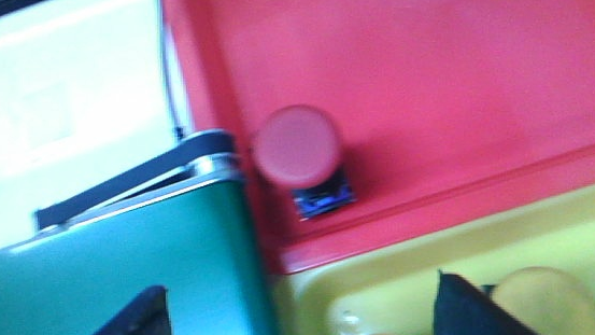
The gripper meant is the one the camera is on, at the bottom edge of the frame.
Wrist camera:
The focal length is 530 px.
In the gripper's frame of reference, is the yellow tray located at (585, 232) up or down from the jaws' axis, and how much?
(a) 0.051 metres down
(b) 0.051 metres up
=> a
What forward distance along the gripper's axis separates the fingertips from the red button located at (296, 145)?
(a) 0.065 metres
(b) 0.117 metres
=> b
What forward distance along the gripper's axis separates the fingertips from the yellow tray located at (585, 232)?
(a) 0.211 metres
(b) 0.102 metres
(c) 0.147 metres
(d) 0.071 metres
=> c
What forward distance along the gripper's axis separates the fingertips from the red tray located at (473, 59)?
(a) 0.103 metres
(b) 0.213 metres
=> b
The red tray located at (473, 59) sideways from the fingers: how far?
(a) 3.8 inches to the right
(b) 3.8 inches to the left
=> a
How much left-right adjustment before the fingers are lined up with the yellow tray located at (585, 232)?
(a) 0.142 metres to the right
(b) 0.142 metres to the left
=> a
